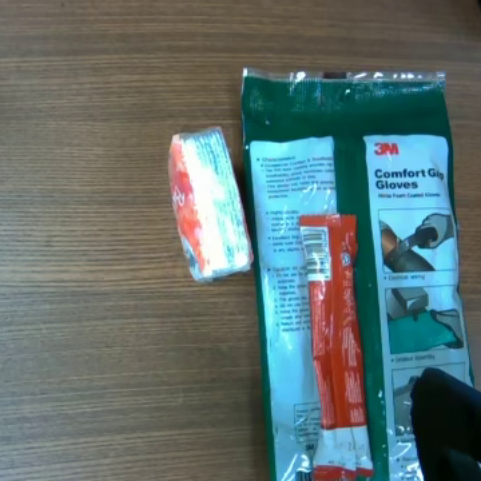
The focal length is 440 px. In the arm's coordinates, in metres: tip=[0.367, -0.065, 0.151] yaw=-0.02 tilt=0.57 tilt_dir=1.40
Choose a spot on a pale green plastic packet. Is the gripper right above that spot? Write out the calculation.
Pale green plastic packet: at (348, 151)
Going straight down, the gripper lands at: (162, 328)
Error right in the picture ≈ 0.111 m
Error up in the picture ≈ 0.106 m
Picture right, in the arm's axes = (cos(yaw), sin(yaw)) = (cos(-0.02), sin(-0.02)) = (1.000, -0.020)
Picture up, in the arm's axes = (-sin(yaw), cos(yaw)) = (0.020, 1.000)
Move = error right × picture right + error up × picture up = 0.111 × (1.000, -0.020) + 0.106 × (0.020, 1.000) = (0.113, 0.104) m
New position = tip + move = (0.367, -0.065) + (0.113, 0.104) = (0.480, 0.039) m
Distance to move = √(0.113² + 0.104²) = 0.154 m
Lined up (within 0.02 m)? 0.154 ≥ 0.02, so no
